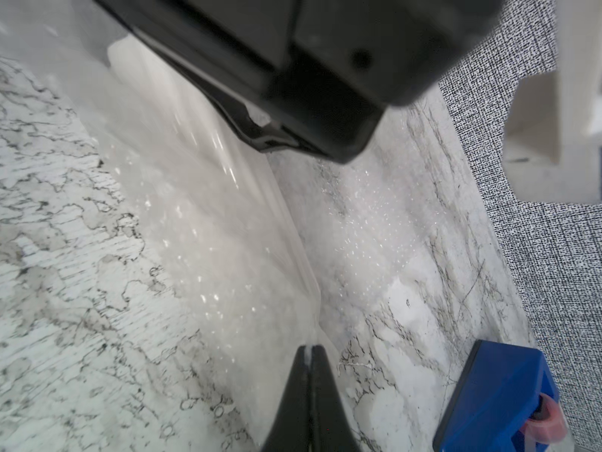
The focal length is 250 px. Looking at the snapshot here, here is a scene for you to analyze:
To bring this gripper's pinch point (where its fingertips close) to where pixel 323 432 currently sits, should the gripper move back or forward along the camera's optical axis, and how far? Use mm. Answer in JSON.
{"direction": "back", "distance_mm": 36}

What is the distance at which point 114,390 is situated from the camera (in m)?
0.133

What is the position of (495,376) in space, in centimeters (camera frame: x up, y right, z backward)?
(-15.9, 22.1, -28.1)

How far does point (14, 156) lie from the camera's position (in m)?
0.128

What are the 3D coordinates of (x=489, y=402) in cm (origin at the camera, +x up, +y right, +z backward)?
(-17.3, 19.9, -26.1)

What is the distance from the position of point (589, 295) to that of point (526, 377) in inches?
10.92

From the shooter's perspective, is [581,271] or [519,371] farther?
[581,271]

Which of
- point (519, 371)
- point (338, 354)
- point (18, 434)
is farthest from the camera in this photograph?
point (519, 371)

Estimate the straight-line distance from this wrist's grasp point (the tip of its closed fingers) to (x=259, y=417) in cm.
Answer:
10.3

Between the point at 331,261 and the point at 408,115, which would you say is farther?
the point at 408,115

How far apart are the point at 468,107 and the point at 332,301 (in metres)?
0.425

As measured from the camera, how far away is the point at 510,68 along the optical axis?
1.235ft

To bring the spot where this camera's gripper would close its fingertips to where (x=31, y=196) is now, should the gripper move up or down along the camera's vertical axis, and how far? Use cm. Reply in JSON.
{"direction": "up", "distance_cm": 6.2}

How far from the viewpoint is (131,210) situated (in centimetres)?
15.0

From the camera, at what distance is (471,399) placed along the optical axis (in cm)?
27.2

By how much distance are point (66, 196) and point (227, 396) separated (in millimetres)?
137

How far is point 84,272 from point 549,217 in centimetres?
59.2

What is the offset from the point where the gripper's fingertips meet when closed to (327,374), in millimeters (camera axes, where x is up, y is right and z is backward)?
(5, 3, 17)

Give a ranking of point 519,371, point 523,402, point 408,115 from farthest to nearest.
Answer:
point 408,115 → point 519,371 → point 523,402

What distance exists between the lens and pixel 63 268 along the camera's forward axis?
13.0cm

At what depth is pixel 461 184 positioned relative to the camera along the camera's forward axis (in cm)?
40.1

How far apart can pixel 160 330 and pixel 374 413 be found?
0.187 m

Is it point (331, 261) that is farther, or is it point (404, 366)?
point (404, 366)

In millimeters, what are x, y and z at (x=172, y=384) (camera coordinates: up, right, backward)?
(-82, -72, -146)

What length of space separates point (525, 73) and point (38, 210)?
1.879 feet

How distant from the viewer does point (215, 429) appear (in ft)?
0.503

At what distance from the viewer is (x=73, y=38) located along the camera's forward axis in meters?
0.149
